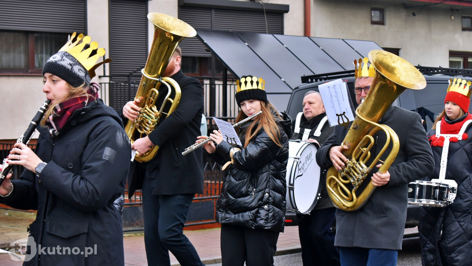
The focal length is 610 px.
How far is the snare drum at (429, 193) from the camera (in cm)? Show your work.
Edge pixels: (408, 192), (456, 195)
Actual size ≈ 40.2 cm
Size in the image = √((456 - 408)² + (195 - 192)²) = 48 px
Depth = focal length · actual size / size in the image = 610 · 40.2 / 48 = 510.9 cm
